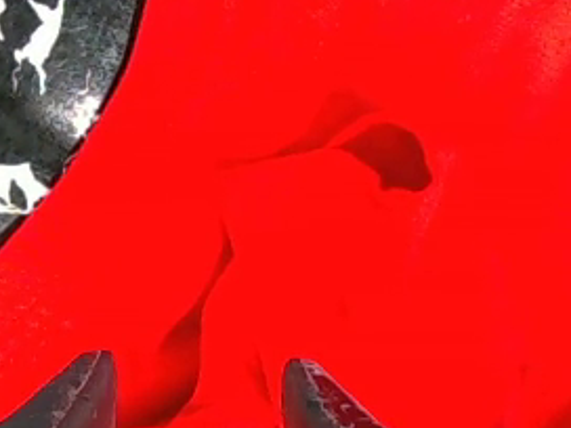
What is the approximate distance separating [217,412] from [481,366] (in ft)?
0.305

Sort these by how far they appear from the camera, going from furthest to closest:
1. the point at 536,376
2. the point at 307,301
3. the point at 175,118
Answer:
the point at 536,376
the point at 307,301
the point at 175,118

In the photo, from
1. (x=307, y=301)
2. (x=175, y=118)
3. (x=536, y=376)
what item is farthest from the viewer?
(x=536, y=376)

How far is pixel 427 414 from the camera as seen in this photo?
27.2cm

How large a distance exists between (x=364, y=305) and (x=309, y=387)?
0.125m

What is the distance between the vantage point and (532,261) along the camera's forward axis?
278 millimetres

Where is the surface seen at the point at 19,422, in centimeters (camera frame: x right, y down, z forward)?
(-3.5, 2.7, 10.3)

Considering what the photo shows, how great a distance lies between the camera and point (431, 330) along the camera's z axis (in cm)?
26.4

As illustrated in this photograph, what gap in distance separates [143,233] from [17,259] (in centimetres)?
3.4

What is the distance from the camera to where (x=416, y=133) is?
245 mm

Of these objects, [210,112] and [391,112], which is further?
[391,112]

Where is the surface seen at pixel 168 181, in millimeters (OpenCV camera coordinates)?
(-32, -9, 220)

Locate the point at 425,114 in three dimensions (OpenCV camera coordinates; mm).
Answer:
(40, -29, 246)

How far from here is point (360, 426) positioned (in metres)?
0.108

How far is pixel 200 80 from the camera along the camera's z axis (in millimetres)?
218

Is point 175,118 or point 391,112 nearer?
point 175,118

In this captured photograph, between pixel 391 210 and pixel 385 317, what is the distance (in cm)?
3.5

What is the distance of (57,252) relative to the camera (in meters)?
0.213

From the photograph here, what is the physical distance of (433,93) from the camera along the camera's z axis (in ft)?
0.810

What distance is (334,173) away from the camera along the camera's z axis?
0.763ft

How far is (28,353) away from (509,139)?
0.158 m

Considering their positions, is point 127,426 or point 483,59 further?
point 483,59
